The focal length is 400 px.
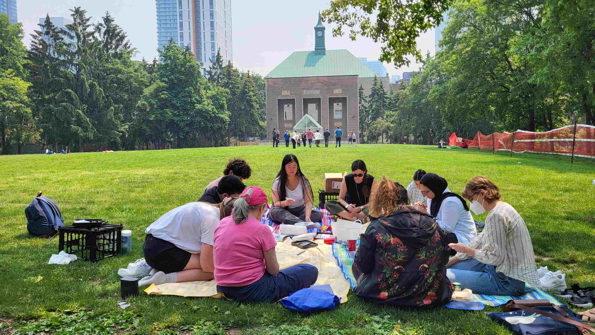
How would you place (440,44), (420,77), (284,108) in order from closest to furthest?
(440,44) < (420,77) < (284,108)

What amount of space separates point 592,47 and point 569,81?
1529 mm

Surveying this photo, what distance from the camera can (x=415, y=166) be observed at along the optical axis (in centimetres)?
1592

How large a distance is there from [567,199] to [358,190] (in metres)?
5.89

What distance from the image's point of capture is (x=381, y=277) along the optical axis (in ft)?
12.0

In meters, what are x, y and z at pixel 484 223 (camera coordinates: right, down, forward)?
(3.12, 0.93, 6.75)

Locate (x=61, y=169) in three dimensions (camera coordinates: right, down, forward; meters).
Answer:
(-8.90, 0.06, 15.23)

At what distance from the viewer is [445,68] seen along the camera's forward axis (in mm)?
36531

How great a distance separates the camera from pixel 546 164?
16.0 metres

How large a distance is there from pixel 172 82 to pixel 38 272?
48.0 m

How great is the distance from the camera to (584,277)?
195 inches

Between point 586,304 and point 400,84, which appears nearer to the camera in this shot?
point 586,304

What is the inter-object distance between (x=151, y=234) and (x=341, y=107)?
61973 mm

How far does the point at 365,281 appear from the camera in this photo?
12.7 ft

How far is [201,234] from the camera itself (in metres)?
4.35

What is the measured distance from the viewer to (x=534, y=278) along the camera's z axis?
3975mm

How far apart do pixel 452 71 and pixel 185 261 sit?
34972mm

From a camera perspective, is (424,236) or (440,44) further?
(440,44)

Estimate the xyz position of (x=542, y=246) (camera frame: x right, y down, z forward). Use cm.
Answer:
(381, 123, 628)

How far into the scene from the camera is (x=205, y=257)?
436cm

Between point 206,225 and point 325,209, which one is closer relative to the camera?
point 206,225

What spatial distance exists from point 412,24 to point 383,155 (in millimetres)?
13125

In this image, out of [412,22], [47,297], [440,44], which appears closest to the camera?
[47,297]
